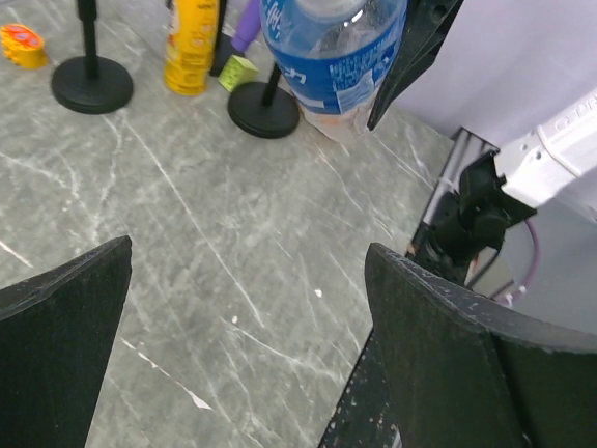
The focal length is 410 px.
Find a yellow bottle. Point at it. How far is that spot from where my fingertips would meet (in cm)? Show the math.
Where the fingertips would meet: at (247, 250), depth ~ 14.9 cm
Yellow bottle: at (191, 23), depth ~ 52.0 cm
Forward = object depth - fingertip depth = 52.0 - 14.9 = 37.1 cm
Right of the fingertips ~ -8.8 cm
Down from the fingertips ~ -24.7 cm
Straight-line distance = sqrt(forward**2 + right**2 + down**2) = sqrt(37.1**2 + (-8.8)**2 + (-24.7)**2) = 45.4 cm
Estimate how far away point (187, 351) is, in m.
0.401
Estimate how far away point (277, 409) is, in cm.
39.1
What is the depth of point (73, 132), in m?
0.520
